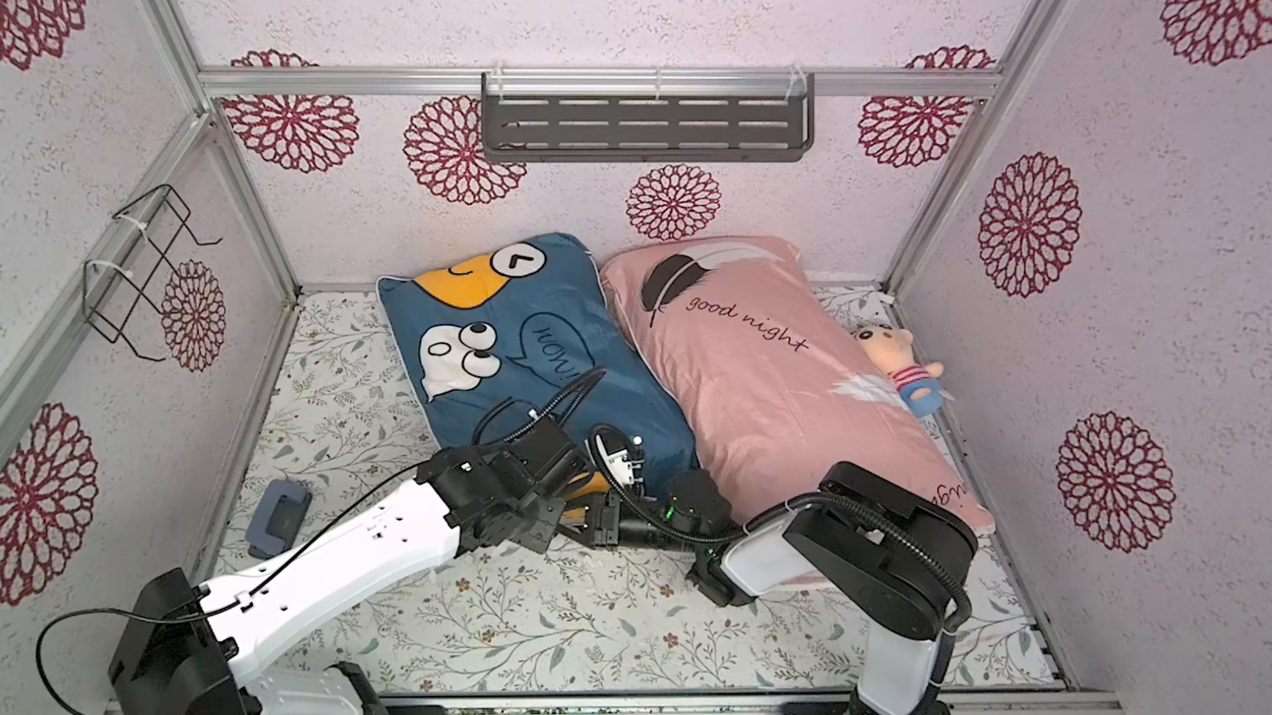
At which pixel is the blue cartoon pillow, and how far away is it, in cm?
(485, 344), 106.7 cm
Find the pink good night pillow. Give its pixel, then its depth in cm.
(774, 390), 91.2 cm
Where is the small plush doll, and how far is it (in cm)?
(919, 388), 98.1 cm
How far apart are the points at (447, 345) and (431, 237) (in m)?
0.262
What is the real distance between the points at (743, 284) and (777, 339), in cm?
13.3
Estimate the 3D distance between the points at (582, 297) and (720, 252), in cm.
25.3
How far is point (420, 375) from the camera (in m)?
1.035
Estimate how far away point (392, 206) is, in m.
1.138
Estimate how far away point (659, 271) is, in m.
1.101
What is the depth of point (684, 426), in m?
0.961
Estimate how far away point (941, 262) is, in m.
1.158
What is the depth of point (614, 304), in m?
1.160
